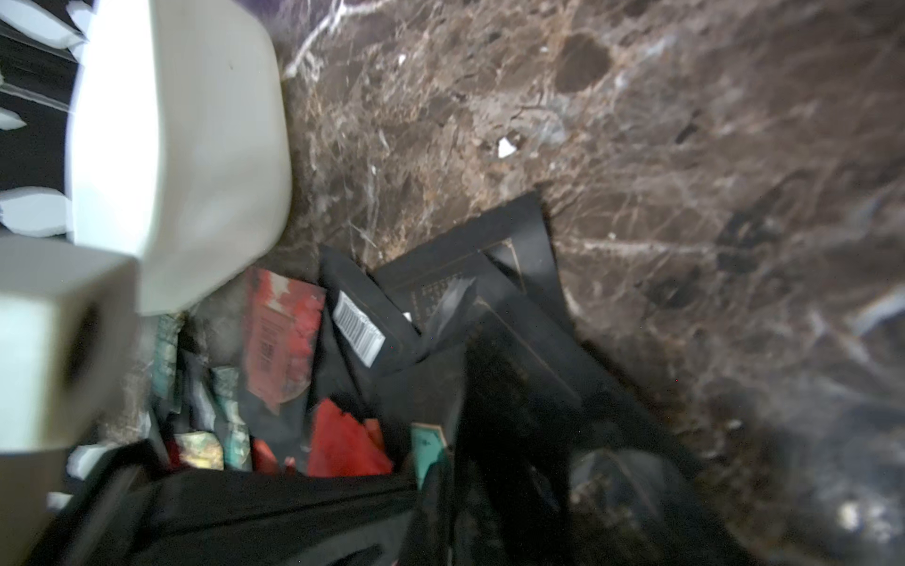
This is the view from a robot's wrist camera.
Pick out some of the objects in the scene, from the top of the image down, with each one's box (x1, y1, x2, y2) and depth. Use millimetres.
black packet: [372, 192, 573, 333], 105 mm
black packet: [319, 245, 420, 405], 138 mm
black packet: [435, 254, 700, 478], 98 mm
red packet: [245, 268, 325, 415], 169 mm
black packet: [373, 345, 466, 469], 119 mm
red packet: [307, 398, 393, 477], 138 mm

